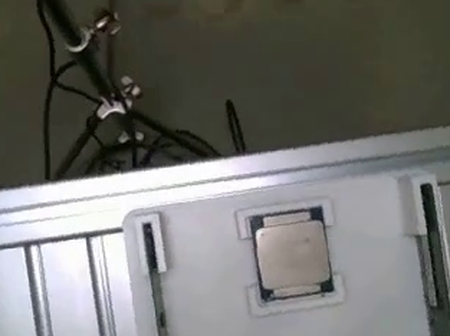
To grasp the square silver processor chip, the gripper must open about 44 millimetres.
